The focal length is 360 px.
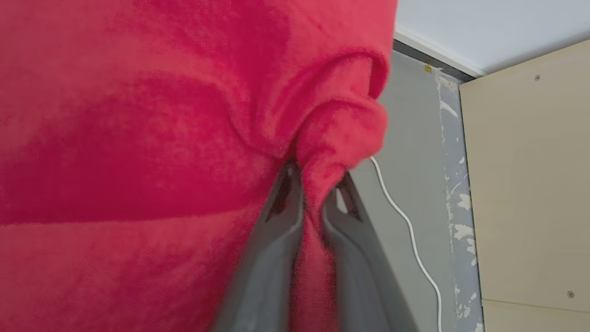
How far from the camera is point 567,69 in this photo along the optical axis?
26.09 inches

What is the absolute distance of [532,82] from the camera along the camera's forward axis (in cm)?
72.6

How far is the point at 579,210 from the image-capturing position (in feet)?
1.962

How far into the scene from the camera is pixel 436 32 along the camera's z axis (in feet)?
2.386

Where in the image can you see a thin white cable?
(413, 239)

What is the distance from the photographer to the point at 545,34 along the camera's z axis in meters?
0.701

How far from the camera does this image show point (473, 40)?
0.738 m

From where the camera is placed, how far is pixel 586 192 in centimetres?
59.3
